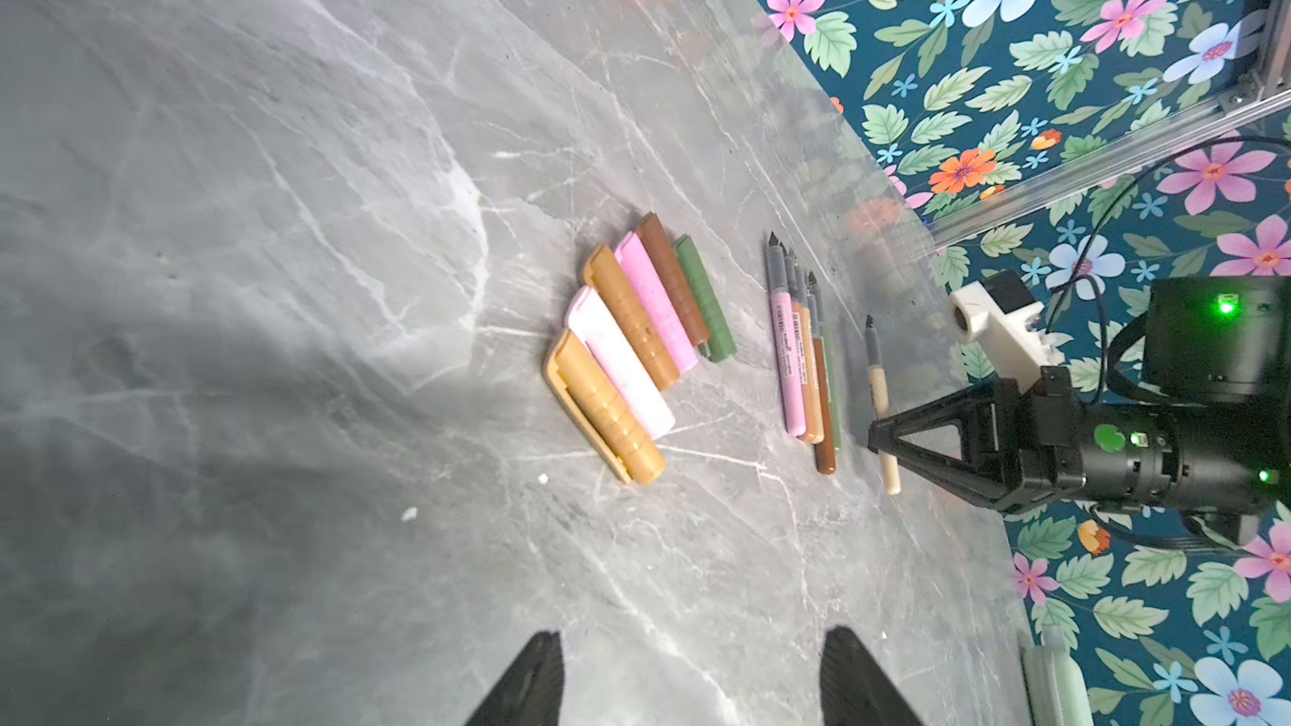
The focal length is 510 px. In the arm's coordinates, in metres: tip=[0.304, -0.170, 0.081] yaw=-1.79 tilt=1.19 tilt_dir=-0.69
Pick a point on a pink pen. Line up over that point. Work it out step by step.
Pink pen: at (789, 352)
Where the gripper would land: (490, 668)
Gap right in the picture ≈ 0.146 m
Gap up in the picture ≈ 0.151 m
Picture right, in the arm's axes = (cos(yaw), sin(yaw)) = (cos(-1.79), sin(-1.79)) = (-0.217, -0.976)
Picture up, in the arm's axes = (-sin(yaw), cos(yaw)) = (0.976, -0.217)
Move = gap right * picture right + gap up * picture up = 0.146 * (-0.217, -0.976) + 0.151 * (0.976, -0.217) = (0.116, -0.175) m
Target = tip + move = (0.304, -0.170) + (0.116, -0.175) = (0.420, -0.345) m
Length of the move = sqrt(0.116^2 + (-0.175)^2) = 0.210 m
Lined up to begin with (within 0.02 m)? 0.210 >= 0.02, so no
